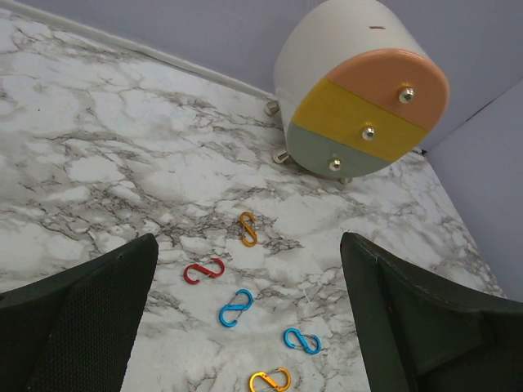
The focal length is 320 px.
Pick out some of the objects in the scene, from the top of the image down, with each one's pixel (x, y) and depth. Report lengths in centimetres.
- white cylindrical drawer box: [355, 91]; 42.8 cm
- orange s-shaped carabiner: [248, 227]; 43.4 cm
- orange s-shaped carabiner: [263, 375]; 33.4 cm

